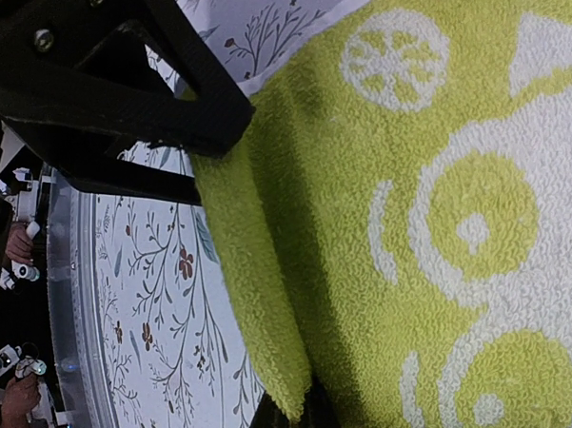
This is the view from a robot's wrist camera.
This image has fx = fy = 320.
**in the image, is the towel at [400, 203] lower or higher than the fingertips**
higher

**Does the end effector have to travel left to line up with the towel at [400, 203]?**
no

